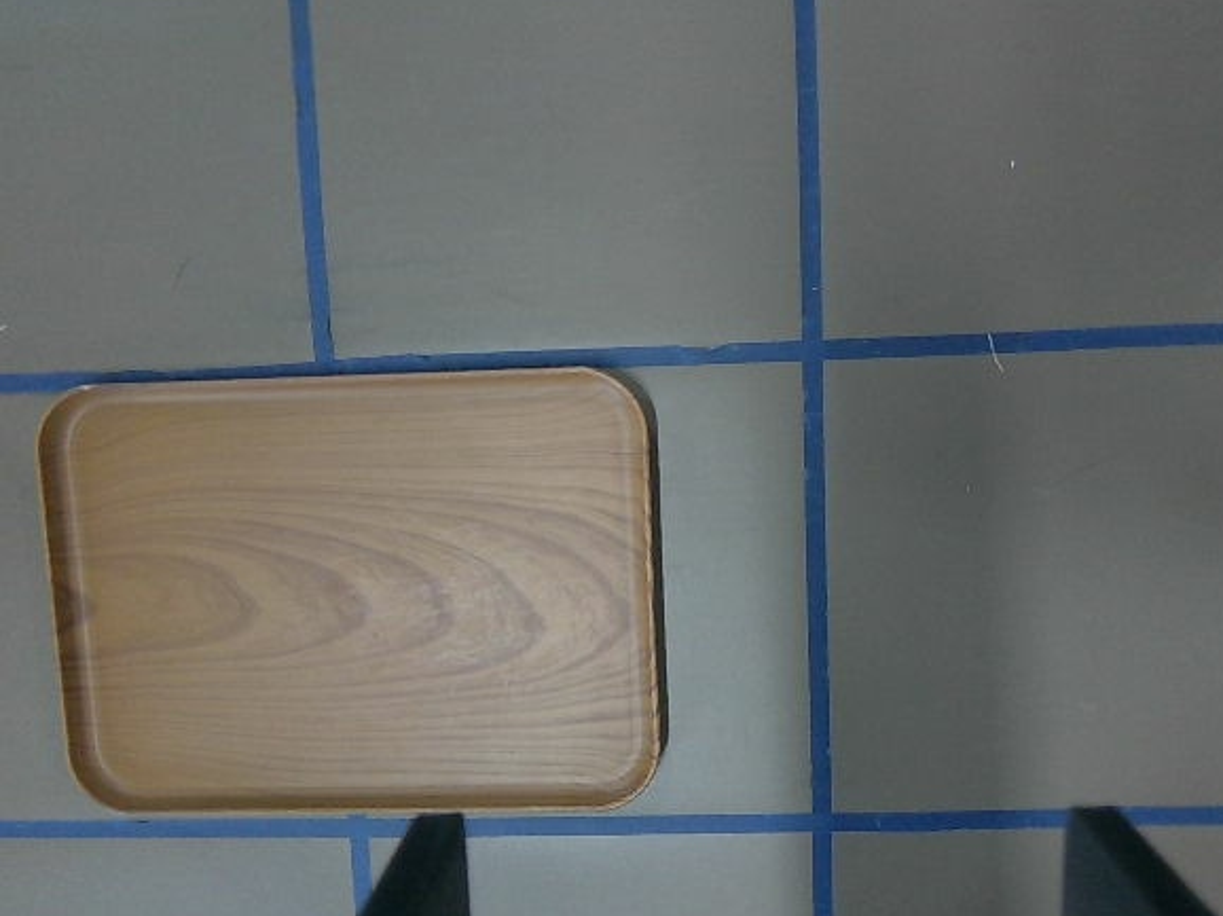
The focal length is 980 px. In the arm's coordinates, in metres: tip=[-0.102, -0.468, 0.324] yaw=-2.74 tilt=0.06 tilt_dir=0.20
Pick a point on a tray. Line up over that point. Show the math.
Tray: at (345, 595)
Going straight down, the gripper lands at: (746, 536)
Gap right in the image ~ -0.205 m
Gap up in the image ~ -0.032 m
Image right, in the arm's axes = (cos(yaw), sin(yaw)) = (cos(-2.74), sin(-2.74)) = (-0.920, -0.391)
Image up, in the arm's axes = (-sin(yaw), cos(yaw)) = (0.391, -0.920)
Move = gap right * image right + gap up * image up = -0.205 * (-0.920, -0.391) + (-0.032) * (0.391, -0.920) = (0.176, 0.110) m
Goal = tip + move = (-0.102, -0.468) + (0.176, 0.110) = (0.074, -0.358) m
Length of the move = sqrt(0.176**2 + 0.110**2) = 0.208 m
Lined up already (within 0.02 m)? 0.208 >= 0.02, so no
